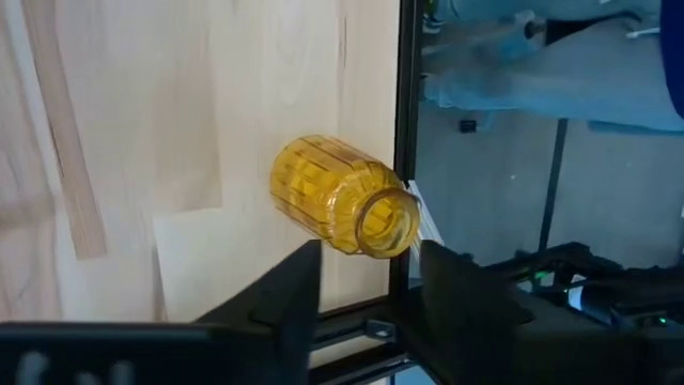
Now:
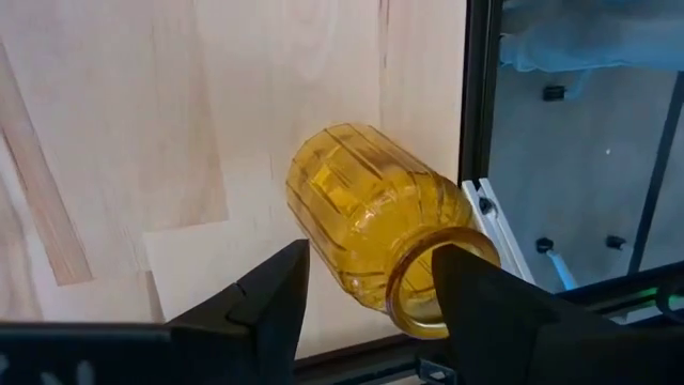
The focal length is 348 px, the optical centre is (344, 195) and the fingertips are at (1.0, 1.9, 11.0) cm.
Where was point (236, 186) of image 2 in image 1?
[230, 180]
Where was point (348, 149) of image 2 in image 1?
[322, 149]
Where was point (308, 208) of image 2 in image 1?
[296, 189]
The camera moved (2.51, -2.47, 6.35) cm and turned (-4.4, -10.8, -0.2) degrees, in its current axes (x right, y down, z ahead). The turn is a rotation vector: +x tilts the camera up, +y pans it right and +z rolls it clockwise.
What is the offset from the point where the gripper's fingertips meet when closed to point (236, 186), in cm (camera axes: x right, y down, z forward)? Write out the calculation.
Same point in image 1: (230, 180)
Lens distortion: small
Without the rotation = (230, 180) rotated by (4.4, 10.8, 0.2) degrees = (299, 154)
Parallax in x = 299 − 236 = 63 px
Pixels from centre = 299 − 344 = -45 px
Depth = (focal length × move right − pixels from centre × move ahead) / parallax = (348 × 2.51 − (-45) × 6.35) / 63 = (873.48 − (-285.75)) / 63 = 1159.23 / 63 = 18.4 cm
Right of the camera = (x − centre x) × depth / focal length = (236 − 344) × 18.4 / 348 = -5.7 cm
Down from the camera = (y − centre y) × depth / focal length = (186 − 195) × 18.4 / 348 = -0.5 cm
Offset = (right, down, depth) − fingertips = (-5.7, -0.5, 18.4) − (1.0, 1.9, 11.0) = (-6.7, -2.4, 7.4) cm
If I closed now, would that point be between the fingertips? no
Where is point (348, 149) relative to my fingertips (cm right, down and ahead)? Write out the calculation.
Same point in image 1: (322, 149)
Lens distortion: small
Without the rotation = (322, 149) rotated by (4.4, 10.8, 0.2) degrees = (388, 121)
Parallax in x = 388 − 348 = 40 px
Pixels from centre = 388 − 344 = 44 px
Depth = (focal length × move right − pixels from centre × move ahead) / parallax = (348 × 2.51 − 44 × 6.35) / 40 = (873.48 − 279.4) / 40 = 594.08 / 40 = 14.9 cm
Right of the camera = (x − centre x) × depth / focal length = (348 − 344) × 14.9 / 348 = 0.2 cm
Down from the camera = (y − centre y) × depth / focal length = (149 − 195) × 14.9 / 348 = -2.0 cm
Offset = (right, down, depth) − fingertips = (0.2, -2.0, 14.9) − (1.0, 1.9, 11.0) = (-0.8, -3.9, 3.9) cm
If I closed now, would that point be between the fingertips? no
